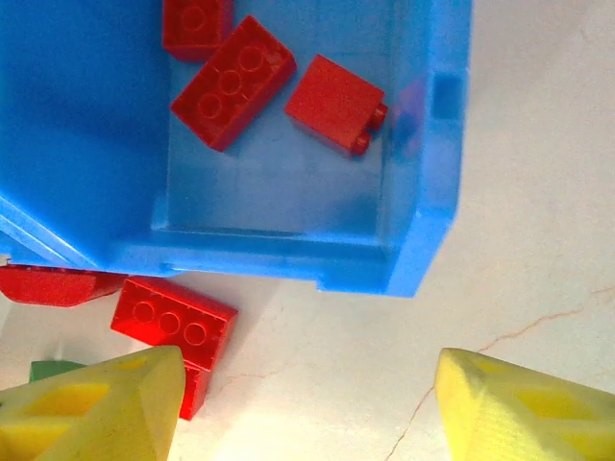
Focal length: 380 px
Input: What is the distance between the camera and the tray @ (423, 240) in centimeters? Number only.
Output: 11.5
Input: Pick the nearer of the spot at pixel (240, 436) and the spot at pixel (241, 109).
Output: spot at pixel (241, 109)
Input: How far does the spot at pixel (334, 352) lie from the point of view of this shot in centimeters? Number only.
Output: 22.0
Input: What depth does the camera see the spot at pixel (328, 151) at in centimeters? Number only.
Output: 21.3
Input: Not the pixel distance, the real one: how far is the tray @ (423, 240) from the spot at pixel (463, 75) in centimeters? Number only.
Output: 4.7
